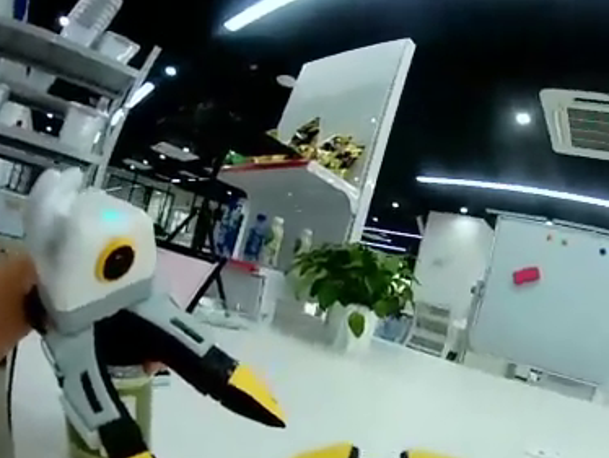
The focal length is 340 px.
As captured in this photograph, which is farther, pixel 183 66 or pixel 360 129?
pixel 183 66

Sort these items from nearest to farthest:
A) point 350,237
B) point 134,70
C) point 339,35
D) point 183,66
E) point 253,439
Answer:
point 253,439, point 350,237, point 134,70, point 339,35, point 183,66

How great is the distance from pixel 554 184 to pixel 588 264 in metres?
3.305

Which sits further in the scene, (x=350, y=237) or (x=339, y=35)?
(x=339, y=35)

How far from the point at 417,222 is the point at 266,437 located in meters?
5.362

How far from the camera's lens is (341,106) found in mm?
1544

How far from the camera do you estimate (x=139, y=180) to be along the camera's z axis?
6.213 m

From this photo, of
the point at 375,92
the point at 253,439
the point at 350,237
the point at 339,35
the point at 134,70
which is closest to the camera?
the point at 253,439

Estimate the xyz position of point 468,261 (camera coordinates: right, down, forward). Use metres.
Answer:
(2.421, 0.448, 4.688)

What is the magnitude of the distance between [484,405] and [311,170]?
2.890 ft

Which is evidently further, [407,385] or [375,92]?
[375,92]

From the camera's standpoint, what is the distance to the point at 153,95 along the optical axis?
15.902 feet

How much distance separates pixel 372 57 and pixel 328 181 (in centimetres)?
76.9

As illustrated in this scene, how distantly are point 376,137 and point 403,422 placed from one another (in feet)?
3.742

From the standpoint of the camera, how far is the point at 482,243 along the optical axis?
4623 millimetres

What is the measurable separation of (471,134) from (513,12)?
1.817 meters

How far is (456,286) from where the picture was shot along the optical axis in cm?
469.3

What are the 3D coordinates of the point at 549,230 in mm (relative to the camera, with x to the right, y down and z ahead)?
(955, -26, 1112)

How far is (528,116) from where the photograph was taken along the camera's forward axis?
8.807ft

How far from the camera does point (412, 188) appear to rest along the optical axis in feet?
17.294

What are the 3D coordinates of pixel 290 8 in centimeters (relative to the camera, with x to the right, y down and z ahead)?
(-25.0, -201.4, 269.0)

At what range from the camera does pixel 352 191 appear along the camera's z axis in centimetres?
129.8

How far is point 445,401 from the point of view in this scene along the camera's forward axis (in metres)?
0.601
